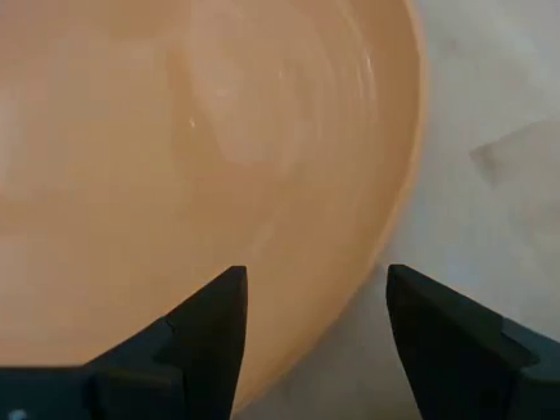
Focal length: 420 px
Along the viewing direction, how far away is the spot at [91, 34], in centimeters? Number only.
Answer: 17.3
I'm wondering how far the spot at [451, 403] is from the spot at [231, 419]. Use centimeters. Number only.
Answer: 7.2
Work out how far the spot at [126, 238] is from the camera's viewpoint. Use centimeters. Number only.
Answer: 14.5
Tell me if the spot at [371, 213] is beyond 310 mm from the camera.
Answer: No.
